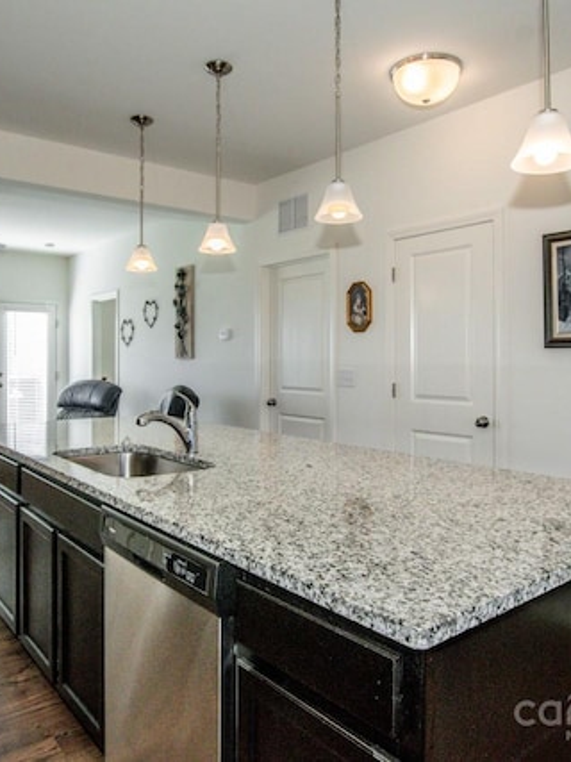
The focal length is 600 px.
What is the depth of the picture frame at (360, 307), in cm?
407.4
